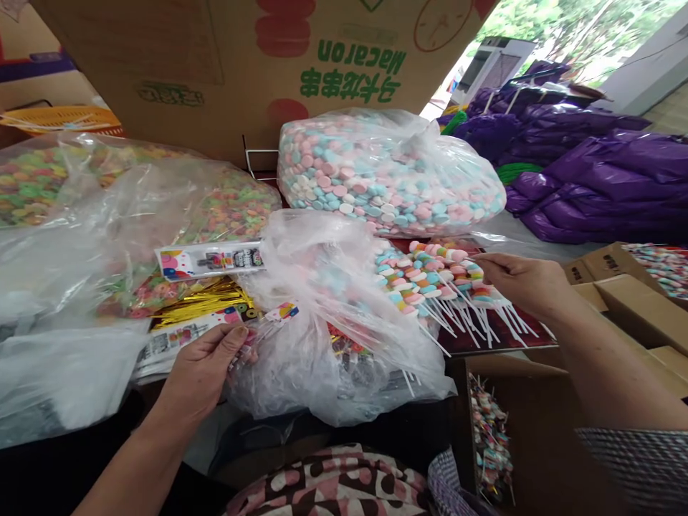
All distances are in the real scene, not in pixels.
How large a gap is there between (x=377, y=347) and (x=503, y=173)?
252.5 cm

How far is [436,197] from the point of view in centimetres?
42.3

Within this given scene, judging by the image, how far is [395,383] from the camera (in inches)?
13.96

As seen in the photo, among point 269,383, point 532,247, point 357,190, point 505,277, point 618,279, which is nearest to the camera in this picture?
point 269,383

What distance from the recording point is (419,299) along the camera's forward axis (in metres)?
0.36

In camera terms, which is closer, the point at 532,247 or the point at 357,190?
the point at 357,190

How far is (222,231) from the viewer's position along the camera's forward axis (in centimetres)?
40.2

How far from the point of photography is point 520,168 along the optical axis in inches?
79.89

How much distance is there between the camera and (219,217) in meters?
0.41

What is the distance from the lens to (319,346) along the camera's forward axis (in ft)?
0.94

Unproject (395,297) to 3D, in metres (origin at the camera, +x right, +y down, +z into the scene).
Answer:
(0.079, 0.082, 0.358)

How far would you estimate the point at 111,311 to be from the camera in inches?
10.73

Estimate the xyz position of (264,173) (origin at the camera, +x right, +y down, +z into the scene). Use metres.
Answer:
(-0.252, -0.347, 0.681)

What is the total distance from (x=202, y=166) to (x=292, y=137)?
247mm

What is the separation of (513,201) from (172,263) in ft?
7.48

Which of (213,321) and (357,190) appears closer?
(213,321)

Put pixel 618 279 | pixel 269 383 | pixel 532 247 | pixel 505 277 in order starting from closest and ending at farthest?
pixel 269 383 < pixel 505 277 < pixel 618 279 < pixel 532 247

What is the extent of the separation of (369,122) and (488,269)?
0.46 metres

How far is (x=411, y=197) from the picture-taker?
1.364 feet

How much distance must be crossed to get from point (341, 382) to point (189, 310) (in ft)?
0.84

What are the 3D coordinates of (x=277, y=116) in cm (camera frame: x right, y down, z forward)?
(-14.8, -40.6, 47.7)

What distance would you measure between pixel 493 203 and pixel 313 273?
0.42 metres

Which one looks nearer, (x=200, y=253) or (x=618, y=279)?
(x=200, y=253)
